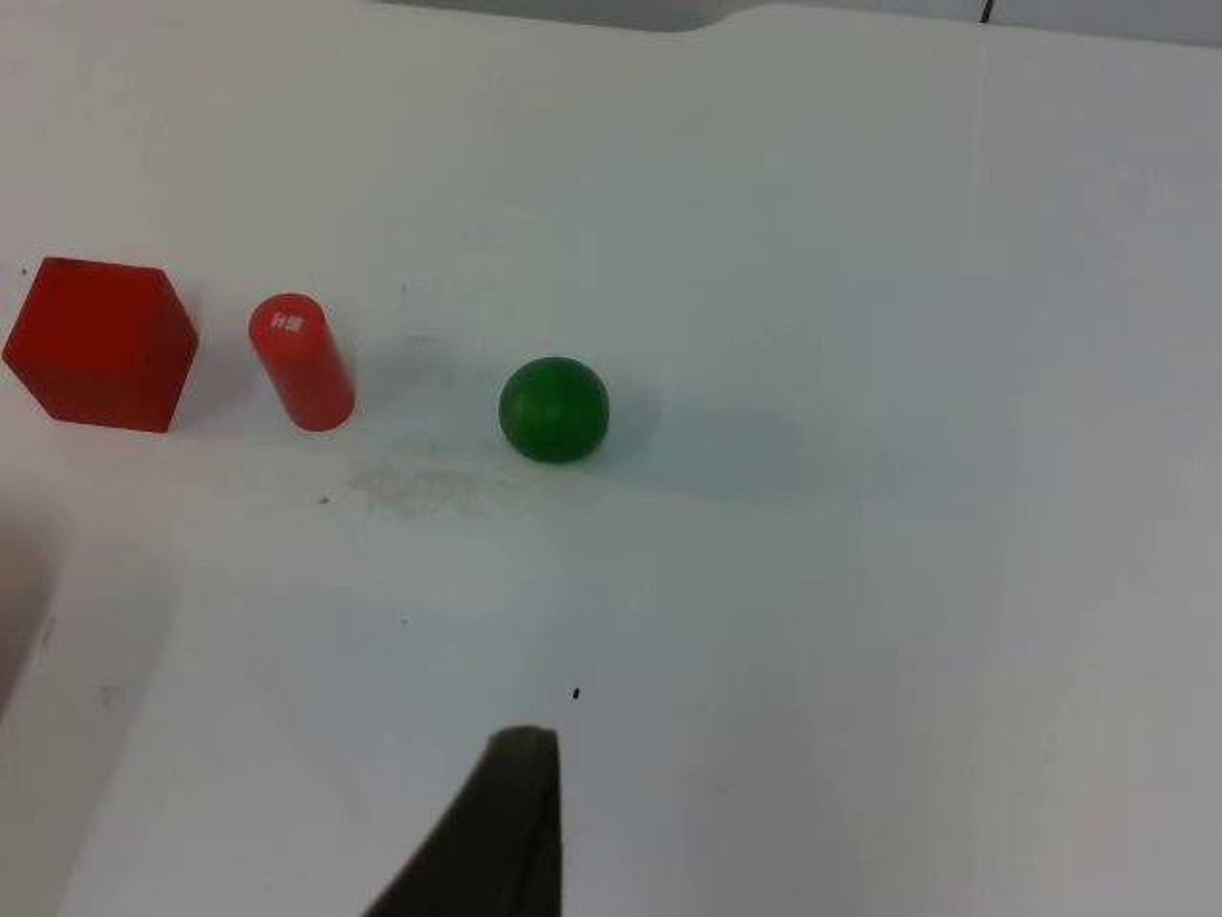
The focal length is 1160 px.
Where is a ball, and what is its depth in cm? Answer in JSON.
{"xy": [556, 411], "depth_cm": 45.5}
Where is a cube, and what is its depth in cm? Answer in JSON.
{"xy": [100, 344], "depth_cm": 45.1}
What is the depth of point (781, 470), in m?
0.484
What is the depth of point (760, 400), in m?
0.500
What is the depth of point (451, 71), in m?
0.588
